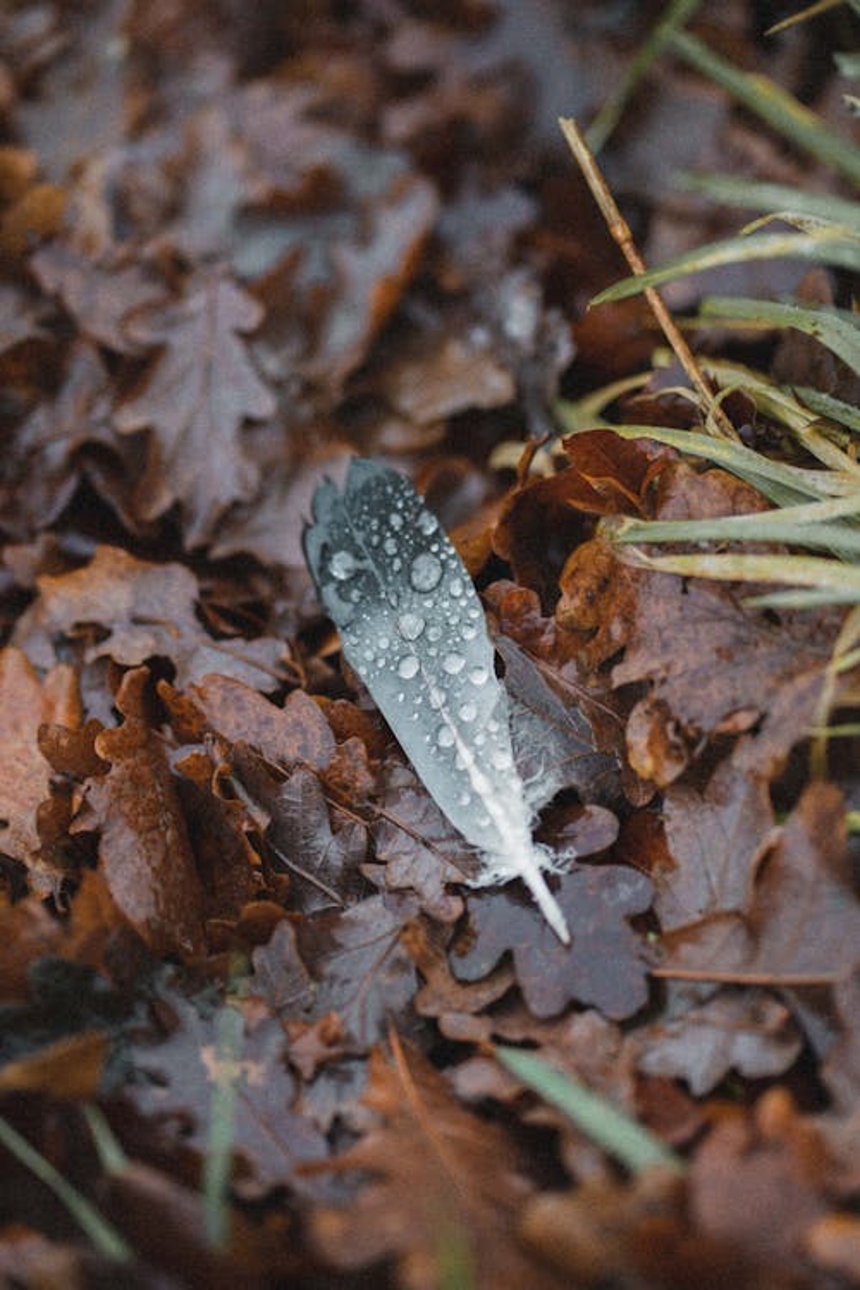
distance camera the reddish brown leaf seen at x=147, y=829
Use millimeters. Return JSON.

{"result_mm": 356}

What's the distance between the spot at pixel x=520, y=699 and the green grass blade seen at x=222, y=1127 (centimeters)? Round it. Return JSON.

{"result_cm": 12}

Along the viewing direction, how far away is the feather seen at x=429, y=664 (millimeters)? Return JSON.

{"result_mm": 370}

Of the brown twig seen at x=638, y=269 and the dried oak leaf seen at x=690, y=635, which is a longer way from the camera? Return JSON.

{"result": "brown twig"}

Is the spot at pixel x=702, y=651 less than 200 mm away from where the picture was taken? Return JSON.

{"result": false}

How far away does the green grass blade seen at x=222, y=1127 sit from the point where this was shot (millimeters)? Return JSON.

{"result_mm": 303}

